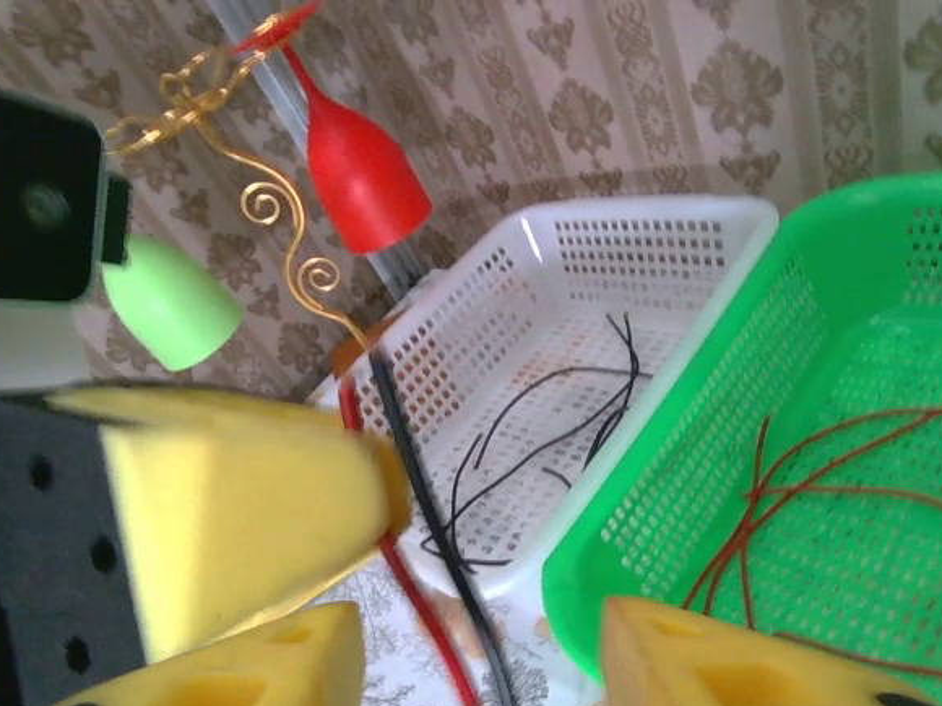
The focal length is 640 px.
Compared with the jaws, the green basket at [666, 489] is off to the right.
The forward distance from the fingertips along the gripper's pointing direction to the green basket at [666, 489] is 23 cm.
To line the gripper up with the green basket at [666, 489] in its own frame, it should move 11 cm right and 13 cm down.
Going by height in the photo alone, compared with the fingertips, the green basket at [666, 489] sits higher.
